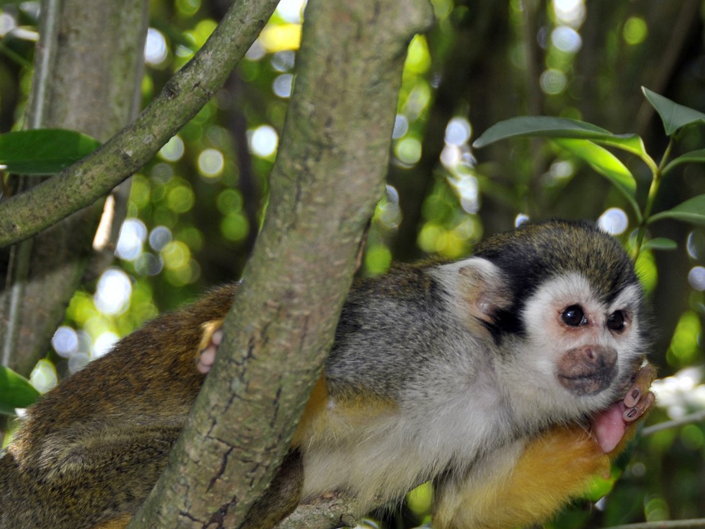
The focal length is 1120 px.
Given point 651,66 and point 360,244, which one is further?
point 651,66

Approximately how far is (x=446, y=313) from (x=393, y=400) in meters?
0.32

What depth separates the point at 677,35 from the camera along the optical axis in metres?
4.37

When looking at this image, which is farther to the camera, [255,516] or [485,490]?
[485,490]

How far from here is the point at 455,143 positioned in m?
5.48

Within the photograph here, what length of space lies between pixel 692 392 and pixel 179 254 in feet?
13.8

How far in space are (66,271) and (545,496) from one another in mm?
1406

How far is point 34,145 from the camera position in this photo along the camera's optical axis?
2364 mm

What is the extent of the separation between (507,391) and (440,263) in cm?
39

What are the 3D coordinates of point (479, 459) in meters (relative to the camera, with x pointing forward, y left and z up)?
(2.93, -0.33, -0.51)

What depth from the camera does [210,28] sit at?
225 inches

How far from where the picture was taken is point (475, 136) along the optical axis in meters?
5.12

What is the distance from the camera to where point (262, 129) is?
240 inches

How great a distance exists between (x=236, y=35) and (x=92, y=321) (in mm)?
5071

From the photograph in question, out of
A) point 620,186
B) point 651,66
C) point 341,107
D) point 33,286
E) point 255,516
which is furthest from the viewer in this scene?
point 651,66

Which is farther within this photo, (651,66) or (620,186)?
(651,66)

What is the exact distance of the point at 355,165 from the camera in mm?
1289

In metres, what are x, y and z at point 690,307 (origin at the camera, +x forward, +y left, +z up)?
(5.93, -1.81, -0.23)

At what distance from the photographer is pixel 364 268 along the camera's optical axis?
18.9ft

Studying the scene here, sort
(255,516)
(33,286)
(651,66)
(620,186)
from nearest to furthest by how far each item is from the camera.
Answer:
(255,516) < (620,186) < (33,286) < (651,66)

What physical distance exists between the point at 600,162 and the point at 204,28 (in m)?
3.83

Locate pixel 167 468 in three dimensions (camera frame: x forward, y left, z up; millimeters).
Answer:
(1605, 263, -291)

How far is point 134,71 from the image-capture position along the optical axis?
10.3 ft
